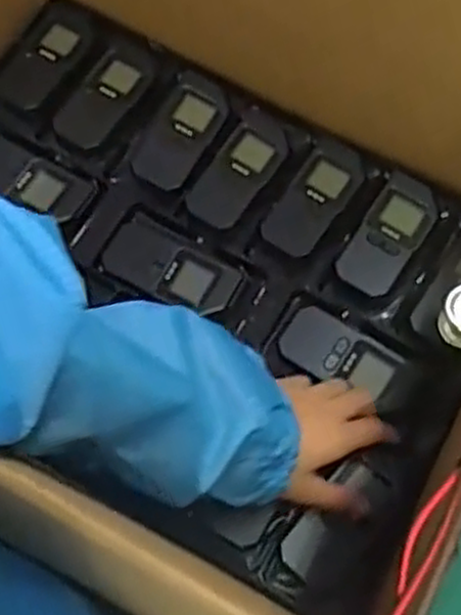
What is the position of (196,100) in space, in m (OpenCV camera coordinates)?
(-0.031, -0.187, 0.715)

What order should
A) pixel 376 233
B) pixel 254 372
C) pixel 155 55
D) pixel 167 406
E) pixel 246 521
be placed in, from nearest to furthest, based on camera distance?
1. pixel 167 406
2. pixel 254 372
3. pixel 246 521
4. pixel 376 233
5. pixel 155 55

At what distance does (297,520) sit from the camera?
599 millimetres

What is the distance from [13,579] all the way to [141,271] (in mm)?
297

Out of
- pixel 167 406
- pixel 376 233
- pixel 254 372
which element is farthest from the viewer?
pixel 376 233

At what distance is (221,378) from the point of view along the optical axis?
49.7 cm

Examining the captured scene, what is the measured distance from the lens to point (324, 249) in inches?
26.33

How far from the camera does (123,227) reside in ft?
2.26

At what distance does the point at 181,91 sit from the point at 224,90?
4.0 cm

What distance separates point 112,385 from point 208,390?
0.304ft

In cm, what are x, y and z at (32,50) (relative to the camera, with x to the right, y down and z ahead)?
(-18.0, -23.4, 72.7)

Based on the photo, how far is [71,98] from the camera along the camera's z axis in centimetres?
71.2

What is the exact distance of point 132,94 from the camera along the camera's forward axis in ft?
2.35

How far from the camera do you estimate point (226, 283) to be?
66.4 cm

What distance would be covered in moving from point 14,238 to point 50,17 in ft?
1.55

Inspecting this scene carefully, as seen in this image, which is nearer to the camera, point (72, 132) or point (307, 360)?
point (307, 360)

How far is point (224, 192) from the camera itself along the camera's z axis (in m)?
0.69

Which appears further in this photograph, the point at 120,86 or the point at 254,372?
the point at 120,86

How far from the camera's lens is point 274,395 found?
519 mm

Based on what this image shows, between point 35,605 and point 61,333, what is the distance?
154 millimetres

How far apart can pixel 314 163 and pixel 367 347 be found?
6.79 inches

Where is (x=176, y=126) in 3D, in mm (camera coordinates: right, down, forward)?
(-48, -162, 706)

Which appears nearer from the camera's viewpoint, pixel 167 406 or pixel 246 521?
pixel 167 406
